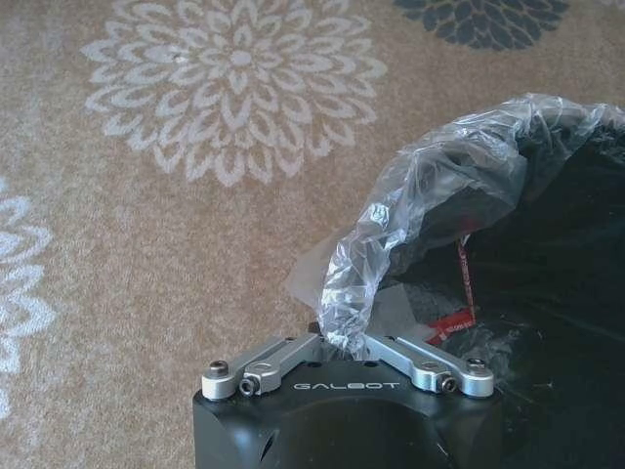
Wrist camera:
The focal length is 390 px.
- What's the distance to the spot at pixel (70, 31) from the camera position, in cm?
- The range from the camera to the spot at pixel (70, 31) is 57.0 cm.
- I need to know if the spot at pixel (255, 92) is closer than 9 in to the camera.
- nope
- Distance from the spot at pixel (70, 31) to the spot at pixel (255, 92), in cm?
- The distance of the spot at pixel (255, 92) from the spot at pixel (70, 31) is about 29.3 cm.
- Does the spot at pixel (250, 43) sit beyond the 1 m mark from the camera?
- nope
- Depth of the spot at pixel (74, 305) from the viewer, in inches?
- In this image, the depth of the spot at pixel (74, 305) is roughly 17.2 in.
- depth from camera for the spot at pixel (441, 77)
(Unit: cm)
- The range from the camera to the spot at pixel (441, 77) is 61.3 cm.
